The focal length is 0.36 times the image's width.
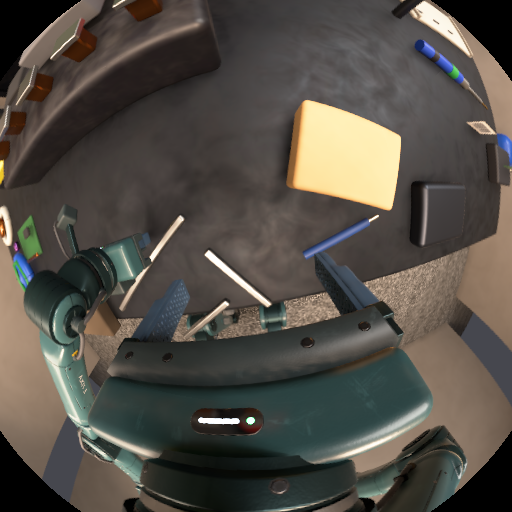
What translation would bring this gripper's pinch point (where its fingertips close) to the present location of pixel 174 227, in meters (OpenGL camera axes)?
(-0.128, 0.064, -0.133)

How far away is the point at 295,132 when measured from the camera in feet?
0.719

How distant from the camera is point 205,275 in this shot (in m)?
0.337

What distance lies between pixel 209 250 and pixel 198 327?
18.1 centimetres

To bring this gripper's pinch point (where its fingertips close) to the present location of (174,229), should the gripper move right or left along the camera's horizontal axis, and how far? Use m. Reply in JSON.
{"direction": "left", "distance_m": 0.128}

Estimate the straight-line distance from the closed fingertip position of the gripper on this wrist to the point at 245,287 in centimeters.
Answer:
18.2

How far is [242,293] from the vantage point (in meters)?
0.353

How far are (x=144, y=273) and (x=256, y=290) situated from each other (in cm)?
22.0

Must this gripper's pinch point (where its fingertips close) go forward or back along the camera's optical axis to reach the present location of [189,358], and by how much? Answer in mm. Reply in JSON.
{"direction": "back", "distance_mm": 96}

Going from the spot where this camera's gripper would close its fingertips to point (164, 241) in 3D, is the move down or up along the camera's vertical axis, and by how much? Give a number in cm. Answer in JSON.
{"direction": "up", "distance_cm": 4.2}

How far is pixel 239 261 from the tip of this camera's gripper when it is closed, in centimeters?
17.7

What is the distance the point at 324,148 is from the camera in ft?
0.663

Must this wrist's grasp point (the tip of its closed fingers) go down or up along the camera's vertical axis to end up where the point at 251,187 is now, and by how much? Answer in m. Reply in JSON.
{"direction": "up", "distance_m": 0.124}

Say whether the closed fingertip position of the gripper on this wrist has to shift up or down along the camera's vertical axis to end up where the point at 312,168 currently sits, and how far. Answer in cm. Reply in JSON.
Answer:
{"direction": "up", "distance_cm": 12.9}

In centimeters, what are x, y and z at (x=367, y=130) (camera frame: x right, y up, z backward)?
(15.6, 17.6, -18.7)

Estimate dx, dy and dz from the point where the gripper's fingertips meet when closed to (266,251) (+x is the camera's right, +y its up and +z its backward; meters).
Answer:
(0.024, 0.025, -0.169)

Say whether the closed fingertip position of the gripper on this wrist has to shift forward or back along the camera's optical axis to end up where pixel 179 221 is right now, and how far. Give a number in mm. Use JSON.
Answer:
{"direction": "forward", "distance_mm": 130}

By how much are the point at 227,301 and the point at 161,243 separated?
0.162m

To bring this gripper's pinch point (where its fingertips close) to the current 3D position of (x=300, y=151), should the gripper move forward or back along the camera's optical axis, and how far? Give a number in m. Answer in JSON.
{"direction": "forward", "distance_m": 0.054}

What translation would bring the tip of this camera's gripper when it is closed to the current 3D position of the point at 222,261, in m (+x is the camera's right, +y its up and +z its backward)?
(-0.050, 0.008, -0.161)
